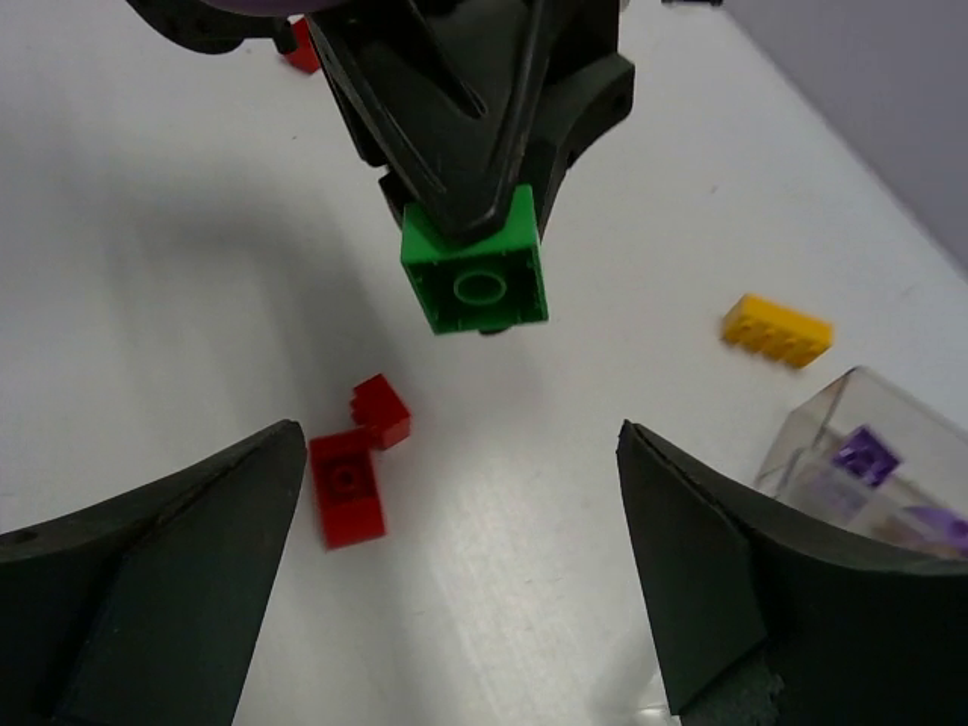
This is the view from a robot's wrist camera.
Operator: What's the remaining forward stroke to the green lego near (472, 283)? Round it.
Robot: It's 3 cm.
